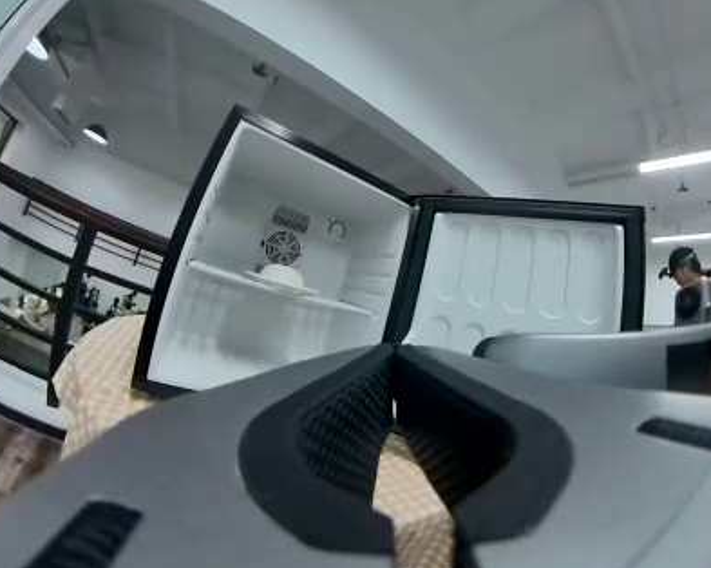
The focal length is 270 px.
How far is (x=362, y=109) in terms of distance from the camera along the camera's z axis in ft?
4.902

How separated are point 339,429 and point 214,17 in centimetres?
182.6

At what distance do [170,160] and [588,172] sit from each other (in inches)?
260.72

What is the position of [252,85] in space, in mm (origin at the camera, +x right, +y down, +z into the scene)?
(-1254, -2183, 2517)

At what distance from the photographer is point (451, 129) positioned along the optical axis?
73.81 inches

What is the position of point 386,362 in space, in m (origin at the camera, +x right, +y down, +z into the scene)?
(0.011, 0.030, 0.106)

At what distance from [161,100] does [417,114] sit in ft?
11.971

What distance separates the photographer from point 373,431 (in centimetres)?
10.2

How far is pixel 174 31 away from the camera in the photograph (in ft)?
5.976

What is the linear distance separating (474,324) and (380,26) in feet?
7.124

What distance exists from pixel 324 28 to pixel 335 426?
196.4cm

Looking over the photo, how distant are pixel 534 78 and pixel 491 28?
0.797 m

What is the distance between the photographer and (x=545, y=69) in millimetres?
1854

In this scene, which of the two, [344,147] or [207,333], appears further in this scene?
[344,147]

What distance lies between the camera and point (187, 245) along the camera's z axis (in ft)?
1.204

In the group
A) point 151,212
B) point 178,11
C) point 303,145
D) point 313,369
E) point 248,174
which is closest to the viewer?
point 313,369

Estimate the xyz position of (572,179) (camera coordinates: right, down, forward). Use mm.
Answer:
(3365, -1452, 3251)

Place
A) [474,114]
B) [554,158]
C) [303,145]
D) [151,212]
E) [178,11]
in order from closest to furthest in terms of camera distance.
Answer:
[303,145]
[178,11]
[474,114]
[554,158]
[151,212]

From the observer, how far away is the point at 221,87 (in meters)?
2.596

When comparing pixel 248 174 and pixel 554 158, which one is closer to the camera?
pixel 248 174

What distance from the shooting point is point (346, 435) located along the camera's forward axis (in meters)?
0.088

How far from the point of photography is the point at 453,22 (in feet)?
5.577

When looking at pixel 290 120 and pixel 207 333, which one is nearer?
pixel 207 333
